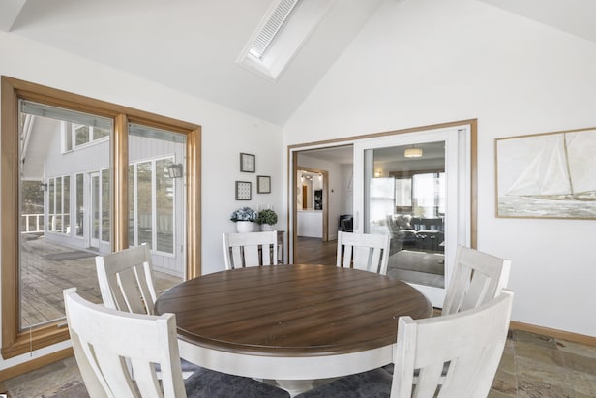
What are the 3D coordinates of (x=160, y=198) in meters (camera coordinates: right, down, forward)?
(-1.47, -0.01, 3.18)

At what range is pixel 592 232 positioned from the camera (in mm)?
2481

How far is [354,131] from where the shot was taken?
389 cm

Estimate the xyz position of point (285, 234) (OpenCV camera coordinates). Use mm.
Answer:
(-183, 554, 4557)

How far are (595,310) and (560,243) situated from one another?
0.59 m

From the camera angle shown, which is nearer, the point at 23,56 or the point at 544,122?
the point at 23,56

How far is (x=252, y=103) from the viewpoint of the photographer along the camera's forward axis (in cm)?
384

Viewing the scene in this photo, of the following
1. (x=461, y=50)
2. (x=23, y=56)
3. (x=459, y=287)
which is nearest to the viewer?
(x=459, y=287)

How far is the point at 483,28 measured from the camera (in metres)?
2.99

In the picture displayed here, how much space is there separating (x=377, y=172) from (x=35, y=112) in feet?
11.3

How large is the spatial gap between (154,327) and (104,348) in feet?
0.64

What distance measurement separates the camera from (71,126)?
8.33ft

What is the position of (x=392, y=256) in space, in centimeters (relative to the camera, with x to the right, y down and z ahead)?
(120, 73, 373)

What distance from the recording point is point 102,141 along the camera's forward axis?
108 inches

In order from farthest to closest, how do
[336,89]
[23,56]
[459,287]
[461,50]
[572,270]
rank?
[336,89] > [461,50] > [572,270] > [23,56] > [459,287]

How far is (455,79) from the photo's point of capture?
314 cm

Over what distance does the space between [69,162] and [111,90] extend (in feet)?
2.35

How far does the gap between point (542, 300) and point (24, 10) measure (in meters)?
4.66

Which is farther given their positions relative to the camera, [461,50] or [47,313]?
[461,50]

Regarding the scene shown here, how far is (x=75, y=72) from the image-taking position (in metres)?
2.40

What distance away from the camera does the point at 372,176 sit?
3868 mm

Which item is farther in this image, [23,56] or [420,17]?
[420,17]

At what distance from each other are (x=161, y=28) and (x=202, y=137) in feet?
3.84
